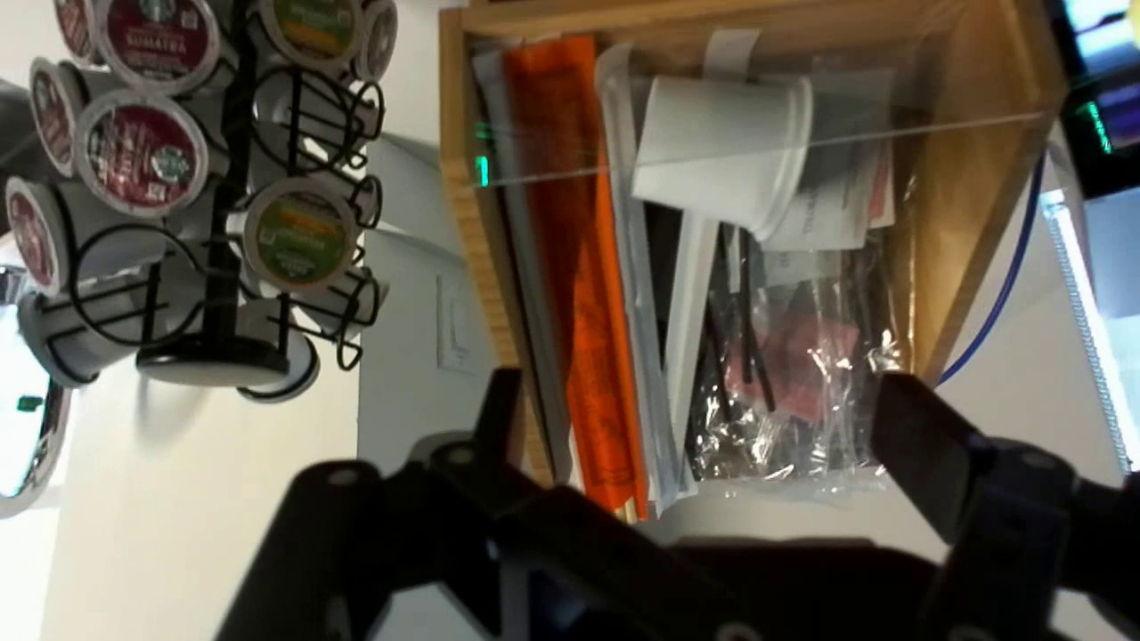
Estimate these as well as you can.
Q: Suppose someone pokes the small white container seen at <164, 43> so it slides right in the picture; does it go toward the centre or away from the centre of the frame?
(A) away from the centre (B) toward the centre
A: B
Q: If this photo were cropped to just its left half, would most of the small white container seen at <164, 43> survive the crop?
(A) no (B) yes
A: B
